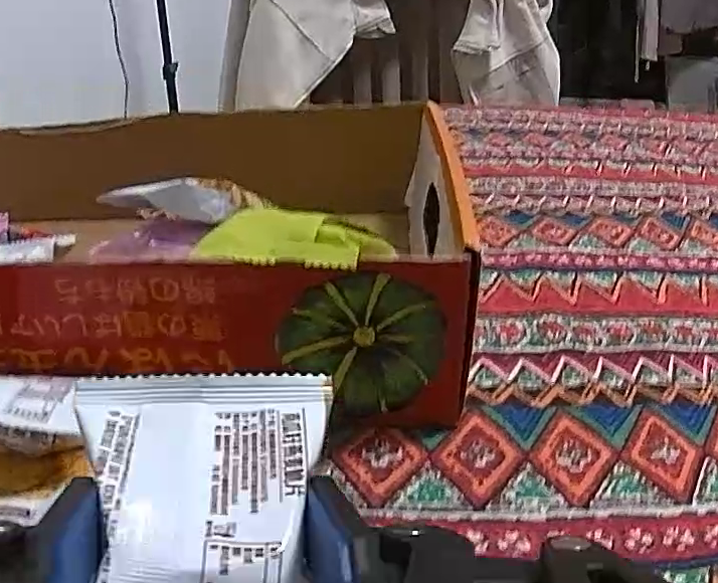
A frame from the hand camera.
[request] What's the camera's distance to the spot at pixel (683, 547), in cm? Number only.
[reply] 21.5
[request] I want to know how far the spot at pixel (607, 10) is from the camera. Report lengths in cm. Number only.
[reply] 303.8
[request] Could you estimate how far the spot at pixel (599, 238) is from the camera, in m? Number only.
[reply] 0.429
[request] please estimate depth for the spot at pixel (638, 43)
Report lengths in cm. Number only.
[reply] 301.0
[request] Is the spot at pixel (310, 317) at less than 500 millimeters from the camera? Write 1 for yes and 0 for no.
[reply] 1
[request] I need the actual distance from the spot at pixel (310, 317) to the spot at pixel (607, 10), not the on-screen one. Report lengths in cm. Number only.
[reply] 326.4
